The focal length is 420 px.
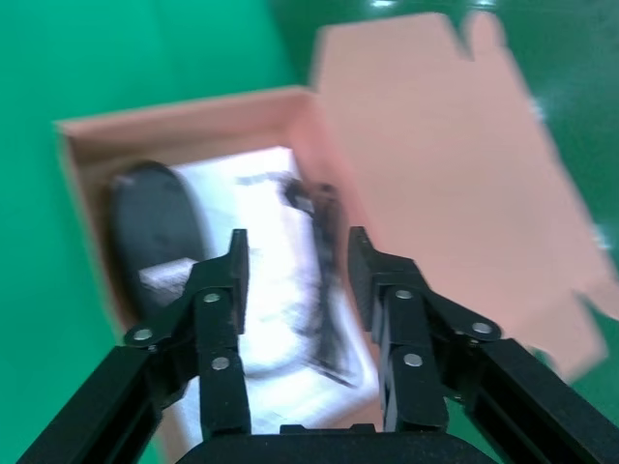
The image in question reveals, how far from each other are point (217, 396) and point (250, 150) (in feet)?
0.852

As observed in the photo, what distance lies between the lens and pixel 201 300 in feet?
0.387

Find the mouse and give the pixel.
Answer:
(151, 232)

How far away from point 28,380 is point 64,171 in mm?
143

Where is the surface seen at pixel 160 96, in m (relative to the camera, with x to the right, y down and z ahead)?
(-0.121, -0.110, 0.334)

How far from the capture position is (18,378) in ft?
0.796

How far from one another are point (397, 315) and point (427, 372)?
2.1 cm

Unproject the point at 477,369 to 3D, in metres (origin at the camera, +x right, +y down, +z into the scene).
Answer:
(0.041, 0.034, 0.106)

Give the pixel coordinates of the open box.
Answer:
(90,159)

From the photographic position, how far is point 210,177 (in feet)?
1.007

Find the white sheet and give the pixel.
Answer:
(268, 319)

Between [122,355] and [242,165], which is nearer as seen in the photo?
[122,355]

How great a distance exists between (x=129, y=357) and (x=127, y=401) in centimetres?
1.1

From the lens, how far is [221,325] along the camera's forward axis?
0.106m

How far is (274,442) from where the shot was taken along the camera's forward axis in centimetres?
6.9

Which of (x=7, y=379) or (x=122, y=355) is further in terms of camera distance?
(x=7, y=379)

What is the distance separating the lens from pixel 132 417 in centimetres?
8.9

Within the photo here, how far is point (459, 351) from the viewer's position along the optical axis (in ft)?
0.367

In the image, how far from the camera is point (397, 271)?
136 millimetres
